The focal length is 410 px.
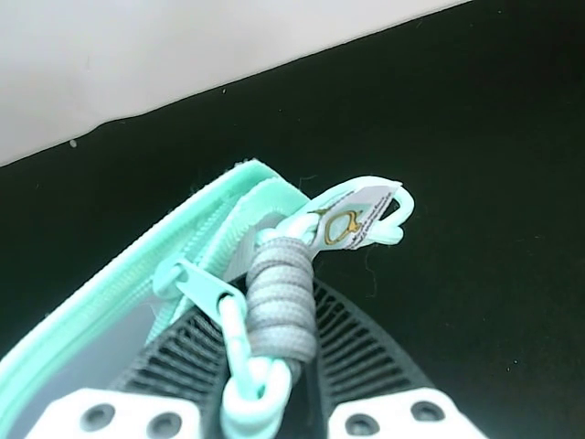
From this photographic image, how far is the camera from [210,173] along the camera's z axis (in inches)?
14.91

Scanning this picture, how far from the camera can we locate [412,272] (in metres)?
0.28

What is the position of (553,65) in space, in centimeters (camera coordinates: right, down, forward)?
(17.4, -10.7, 28.6)

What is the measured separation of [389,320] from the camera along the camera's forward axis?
0.922ft

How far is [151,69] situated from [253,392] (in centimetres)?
38.9

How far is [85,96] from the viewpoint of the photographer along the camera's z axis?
434mm

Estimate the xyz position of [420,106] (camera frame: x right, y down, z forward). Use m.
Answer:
(0.090, -0.087, 0.316)

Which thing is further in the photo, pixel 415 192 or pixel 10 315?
pixel 10 315

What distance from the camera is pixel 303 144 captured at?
34.7 cm

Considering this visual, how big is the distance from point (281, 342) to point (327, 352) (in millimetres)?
11

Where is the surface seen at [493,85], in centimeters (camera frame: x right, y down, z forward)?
(13.7, -9.7, 29.9)

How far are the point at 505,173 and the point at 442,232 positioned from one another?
0.187ft

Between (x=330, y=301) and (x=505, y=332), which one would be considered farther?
(x=505, y=332)

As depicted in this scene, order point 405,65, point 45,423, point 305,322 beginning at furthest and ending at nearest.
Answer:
point 405,65 > point 305,322 > point 45,423

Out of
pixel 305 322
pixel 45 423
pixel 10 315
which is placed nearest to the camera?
pixel 45 423

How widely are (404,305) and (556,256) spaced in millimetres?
97

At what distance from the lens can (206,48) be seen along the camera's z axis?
0.39m

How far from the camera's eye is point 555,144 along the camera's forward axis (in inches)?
10.69

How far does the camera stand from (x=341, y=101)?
345 millimetres

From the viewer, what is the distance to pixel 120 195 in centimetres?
41.7

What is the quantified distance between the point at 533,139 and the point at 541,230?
0.06 metres

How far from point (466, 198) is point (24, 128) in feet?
1.57
